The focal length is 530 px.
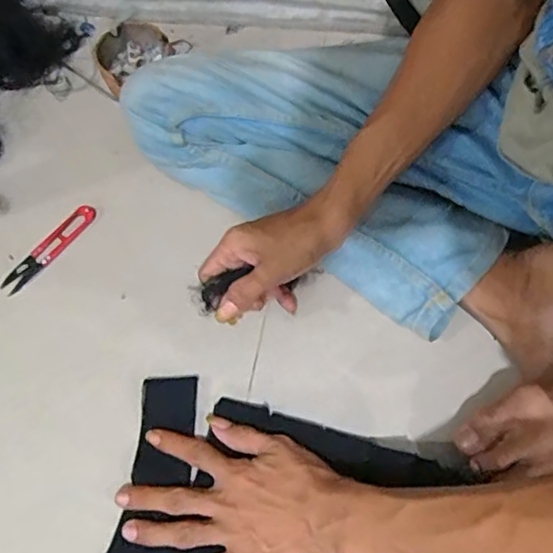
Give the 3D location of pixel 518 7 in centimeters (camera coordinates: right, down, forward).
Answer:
(18.5, -20.5, 36.2)

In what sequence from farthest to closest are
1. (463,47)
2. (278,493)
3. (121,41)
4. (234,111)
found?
(121,41)
(234,111)
(278,493)
(463,47)

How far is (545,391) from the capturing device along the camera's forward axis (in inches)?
16.22

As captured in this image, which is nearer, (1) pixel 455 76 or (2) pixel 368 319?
(1) pixel 455 76

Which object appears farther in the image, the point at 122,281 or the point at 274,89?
the point at 122,281

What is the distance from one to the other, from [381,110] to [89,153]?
35.1 cm

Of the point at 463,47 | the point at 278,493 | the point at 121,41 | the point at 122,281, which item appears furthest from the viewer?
the point at 121,41

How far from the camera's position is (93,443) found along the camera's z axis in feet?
1.611

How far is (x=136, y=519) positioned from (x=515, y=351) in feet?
1.111

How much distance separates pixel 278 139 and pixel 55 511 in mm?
356

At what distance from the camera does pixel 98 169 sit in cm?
59.5

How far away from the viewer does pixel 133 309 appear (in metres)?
0.529

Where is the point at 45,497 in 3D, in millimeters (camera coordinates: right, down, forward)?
(-183, 175, 481)

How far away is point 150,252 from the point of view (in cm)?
54.6

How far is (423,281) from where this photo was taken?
1.544 feet

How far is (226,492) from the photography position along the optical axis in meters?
0.446

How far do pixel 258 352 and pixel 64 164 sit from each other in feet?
0.992

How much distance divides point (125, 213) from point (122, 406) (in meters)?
0.189

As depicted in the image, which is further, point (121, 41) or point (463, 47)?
point (121, 41)

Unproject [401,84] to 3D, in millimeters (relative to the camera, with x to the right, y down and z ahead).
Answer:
(99, -152, 395)

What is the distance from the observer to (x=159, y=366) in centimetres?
50.7

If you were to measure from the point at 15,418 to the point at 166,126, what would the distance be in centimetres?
28.2

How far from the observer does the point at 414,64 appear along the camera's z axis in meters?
0.387
